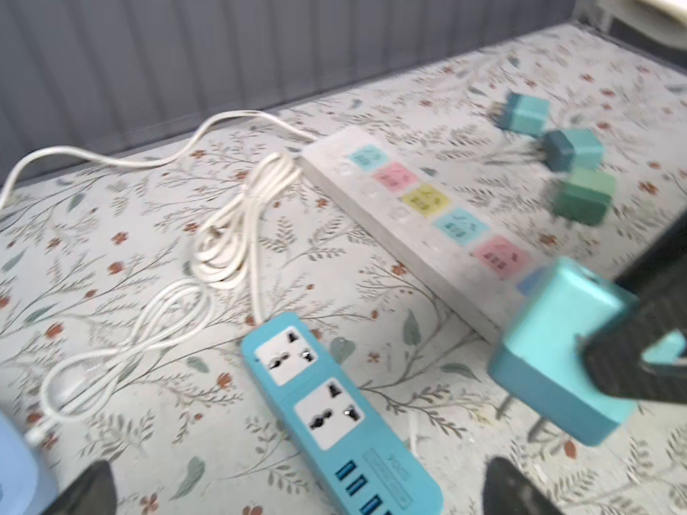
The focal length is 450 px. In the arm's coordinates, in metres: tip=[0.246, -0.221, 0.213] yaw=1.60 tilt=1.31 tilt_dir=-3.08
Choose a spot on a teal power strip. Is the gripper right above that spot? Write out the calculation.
Teal power strip: at (387, 493)
Going straight down, the gripper lands: below the picture
Offset right in the picture ~ 0.036 m
Offset up in the picture ~ 0.058 m
Picture right, in the arm's axes = (cos(yaw), sin(yaw)) = (cos(1.60), sin(1.60)) = (-0.029, 1.000)
Picture up, in the arm's axes = (-sin(yaw), cos(yaw)) = (-1.000, -0.029)
Move = offset right * picture right + offset up * picture up = 0.036 * (-0.029, 1.000) + 0.058 * (-1.000, -0.029) = (-0.059, 0.034) m
Goal = tip + move = (0.246, -0.221) + (-0.059, 0.034) = (0.187, -0.187) m
Length of the move = sqrt((-0.059)**2 + 0.034**2) = 0.068 m
Lined up (within 0.02 m)? 0.068 >= 0.02, so no
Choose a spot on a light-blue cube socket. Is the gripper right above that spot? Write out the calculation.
Light-blue cube socket: at (576, 301)
Going straight down, the gripper lands: below the picture
Offset right in the picture ~ 0.090 m
Offset up in the picture ~ 0.055 m
Picture right, in the arm's axes = (cos(yaw), sin(yaw)) = (cos(1.60), sin(1.60)) = (-0.029, 1.000)
Picture up, in the arm's axes = (-sin(yaw), cos(yaw)) = (-1.000, -0.029)
Move = offset right * picture right + offset up * picture up = 0.090 * (-0.029, 1.000) + 0.055 * (-1.000, -0.029) = (-0.058, 0.088) m
Goal = tip + move = (0.246, -0.221) + (-0.058, 0.088) = (0.188, -0.133) m
Length of the move = sqrt((-0.058)**2 + 0.088**2) = 0.105 m
Lined up (within 0.02 m)? 0.105 >= 0.02, so no
